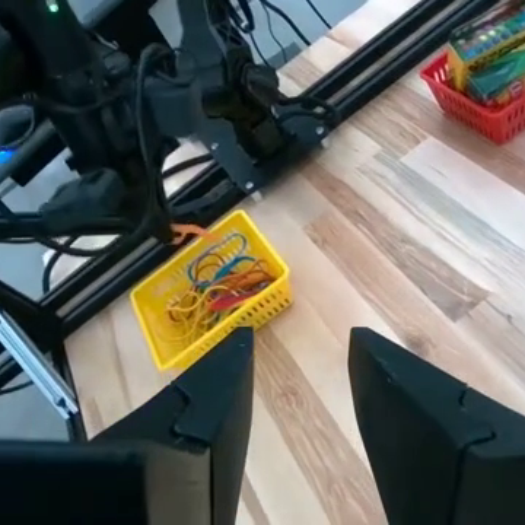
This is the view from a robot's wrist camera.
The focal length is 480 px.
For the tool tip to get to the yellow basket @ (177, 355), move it 9.4 centimetres to the left, 19.9 centimetres down and 32.5 centimetres forward.
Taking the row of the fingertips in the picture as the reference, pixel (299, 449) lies below it.
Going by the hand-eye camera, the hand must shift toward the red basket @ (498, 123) up.
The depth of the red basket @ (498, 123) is 44.3 centimetres.
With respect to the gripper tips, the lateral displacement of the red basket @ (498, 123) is 21.5 centimetres to the right.
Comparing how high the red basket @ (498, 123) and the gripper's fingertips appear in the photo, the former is higher.
